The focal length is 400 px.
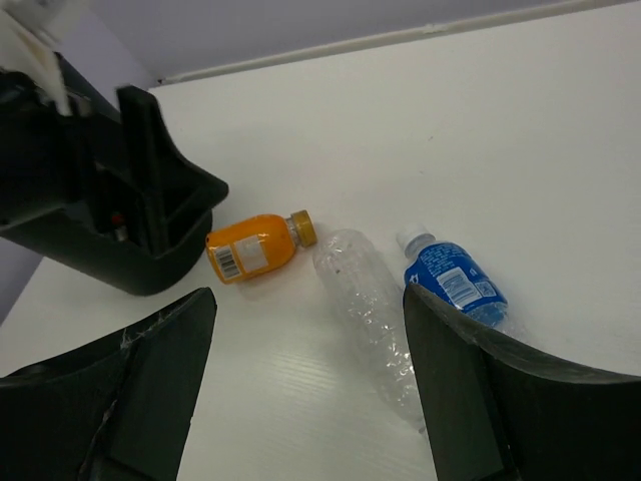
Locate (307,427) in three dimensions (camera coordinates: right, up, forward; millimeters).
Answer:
(-13, -167, 358)

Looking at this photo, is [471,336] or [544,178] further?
[544,178]

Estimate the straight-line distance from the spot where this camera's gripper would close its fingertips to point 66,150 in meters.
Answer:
0.156

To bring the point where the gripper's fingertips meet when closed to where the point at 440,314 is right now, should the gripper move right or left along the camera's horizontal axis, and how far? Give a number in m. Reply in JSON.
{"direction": "right", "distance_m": 0.038}

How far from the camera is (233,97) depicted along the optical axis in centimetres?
69.1

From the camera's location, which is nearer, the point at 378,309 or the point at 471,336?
the point at 471,336

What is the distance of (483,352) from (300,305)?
34.8 cm

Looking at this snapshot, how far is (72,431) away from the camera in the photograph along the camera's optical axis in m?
0.067

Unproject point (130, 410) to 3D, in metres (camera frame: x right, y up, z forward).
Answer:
(-0.042, -0.037, 0.086)

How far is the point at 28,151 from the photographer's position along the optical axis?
0.631 ft

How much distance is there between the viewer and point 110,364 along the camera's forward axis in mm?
80

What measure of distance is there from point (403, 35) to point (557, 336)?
48.9 cm

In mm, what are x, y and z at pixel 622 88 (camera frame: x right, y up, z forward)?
(307, 158, 401)

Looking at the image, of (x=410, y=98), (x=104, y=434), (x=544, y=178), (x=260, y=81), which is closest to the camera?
(x=104, y=434)

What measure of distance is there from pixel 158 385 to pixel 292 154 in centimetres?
47.8

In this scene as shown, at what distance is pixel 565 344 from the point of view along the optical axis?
0.310 metres

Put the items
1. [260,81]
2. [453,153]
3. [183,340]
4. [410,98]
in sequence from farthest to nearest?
[260,81] > [410,98] > [453,153] > [183,340]

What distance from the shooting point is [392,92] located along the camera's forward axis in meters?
0.535

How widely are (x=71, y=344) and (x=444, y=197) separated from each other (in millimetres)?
525

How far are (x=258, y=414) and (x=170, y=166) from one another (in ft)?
0.863

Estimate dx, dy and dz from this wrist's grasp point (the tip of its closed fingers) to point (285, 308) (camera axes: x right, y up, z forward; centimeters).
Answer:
(-3.4, -5.1, 28.0)

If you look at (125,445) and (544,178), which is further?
(544,178)

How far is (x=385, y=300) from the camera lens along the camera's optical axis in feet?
1.139

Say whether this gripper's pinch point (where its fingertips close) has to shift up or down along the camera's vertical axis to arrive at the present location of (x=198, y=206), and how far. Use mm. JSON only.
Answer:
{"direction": "up", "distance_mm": 44}

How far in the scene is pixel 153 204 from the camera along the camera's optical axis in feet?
0.722

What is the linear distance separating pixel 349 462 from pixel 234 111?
1.820 ft

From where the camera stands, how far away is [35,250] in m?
0.412
